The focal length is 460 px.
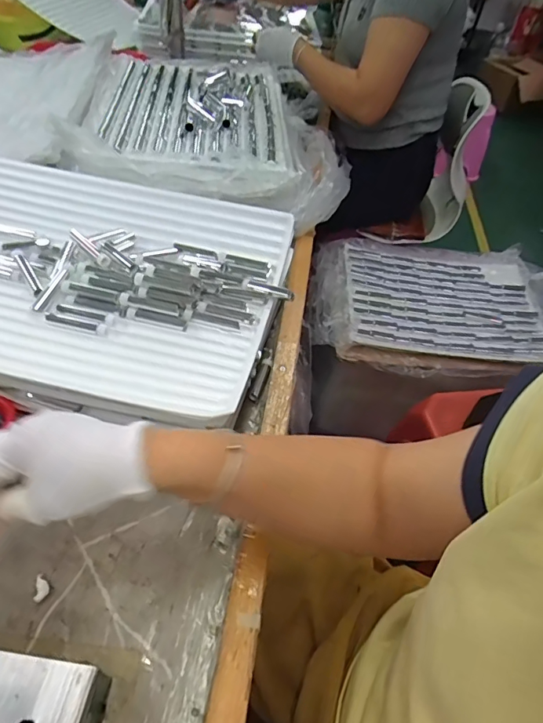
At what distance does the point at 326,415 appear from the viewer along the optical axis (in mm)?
1107

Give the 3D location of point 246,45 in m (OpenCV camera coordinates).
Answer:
(-0.068, -0.874, 1.276)

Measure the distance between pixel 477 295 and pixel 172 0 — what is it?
948mm

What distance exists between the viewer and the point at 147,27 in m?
1.22

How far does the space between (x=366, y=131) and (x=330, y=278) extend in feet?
1.23

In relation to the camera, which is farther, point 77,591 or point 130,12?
point 130,12

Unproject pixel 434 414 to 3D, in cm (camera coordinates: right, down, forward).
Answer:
(29.1, 9.5, 82.8)

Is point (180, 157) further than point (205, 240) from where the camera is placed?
Yes

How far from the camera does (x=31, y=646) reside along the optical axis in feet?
1.20

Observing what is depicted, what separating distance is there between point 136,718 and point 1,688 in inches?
3.90

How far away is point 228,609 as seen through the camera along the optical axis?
14.97 inches

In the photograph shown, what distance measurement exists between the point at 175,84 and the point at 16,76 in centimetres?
34.8

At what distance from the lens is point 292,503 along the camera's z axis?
1.150 ft

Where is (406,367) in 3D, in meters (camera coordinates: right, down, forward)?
(0.269, 0.012, 0.925)

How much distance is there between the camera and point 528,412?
0.25m

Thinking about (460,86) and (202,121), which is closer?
(202,121)

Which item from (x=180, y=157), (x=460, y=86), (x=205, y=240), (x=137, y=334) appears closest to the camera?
(x=137, y=334)

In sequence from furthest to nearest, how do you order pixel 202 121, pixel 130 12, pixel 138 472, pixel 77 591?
pixel 130 12
pixel 202 121
pixel 77 591
pixel 138 472

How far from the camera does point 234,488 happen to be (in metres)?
0.34

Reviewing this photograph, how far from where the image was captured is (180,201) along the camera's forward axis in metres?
0.60

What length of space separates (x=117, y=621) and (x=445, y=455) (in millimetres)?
299

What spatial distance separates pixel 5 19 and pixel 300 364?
122.9 centimetres

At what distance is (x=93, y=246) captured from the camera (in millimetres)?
528
